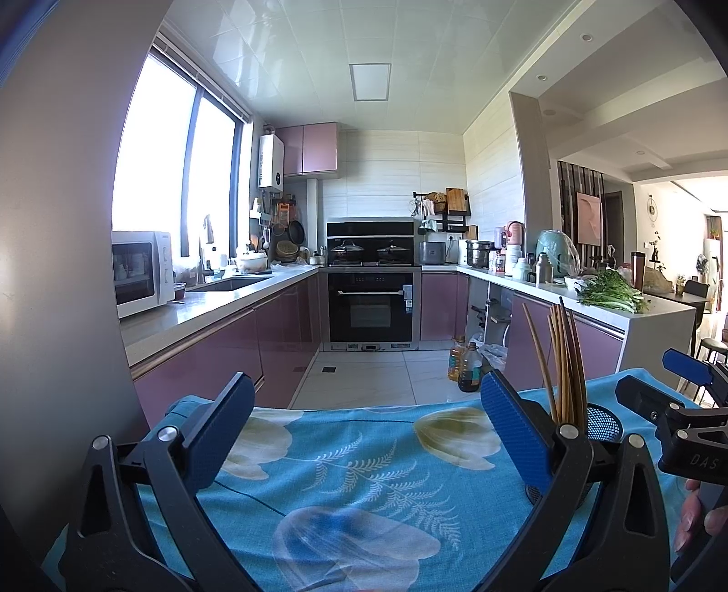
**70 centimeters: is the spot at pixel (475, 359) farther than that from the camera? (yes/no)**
Yes

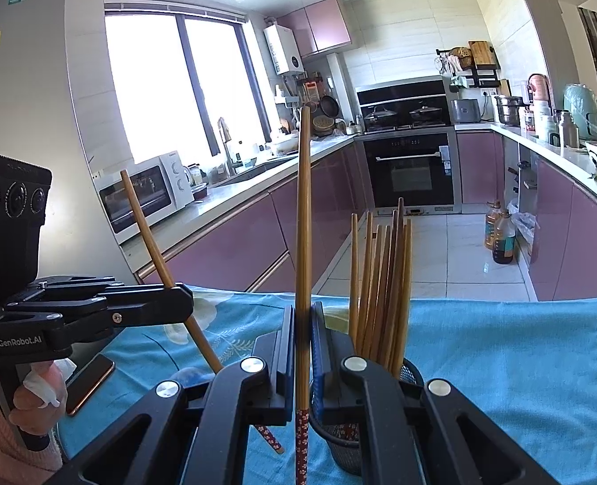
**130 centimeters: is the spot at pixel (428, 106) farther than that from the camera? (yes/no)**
Yes

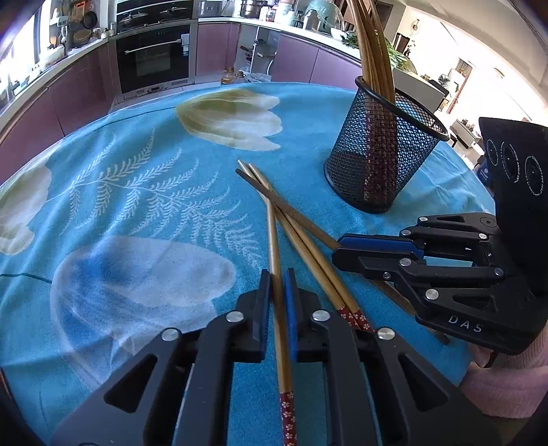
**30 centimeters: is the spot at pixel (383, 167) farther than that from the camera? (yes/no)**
No

